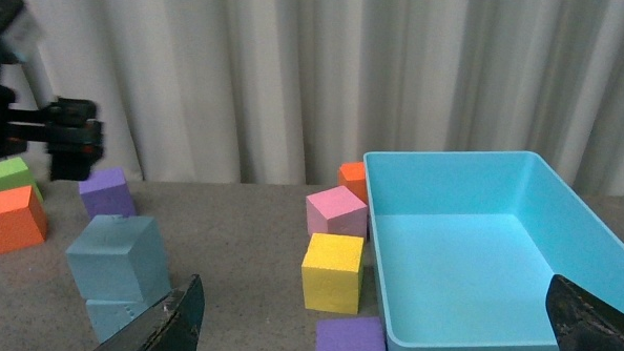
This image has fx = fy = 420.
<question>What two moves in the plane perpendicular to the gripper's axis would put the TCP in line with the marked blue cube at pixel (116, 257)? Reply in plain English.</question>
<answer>It's 20.2 cm to the left and 16.7 cm down.</answer>
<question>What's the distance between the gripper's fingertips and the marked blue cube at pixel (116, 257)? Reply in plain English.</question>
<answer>About 34.0 cm.</answer>
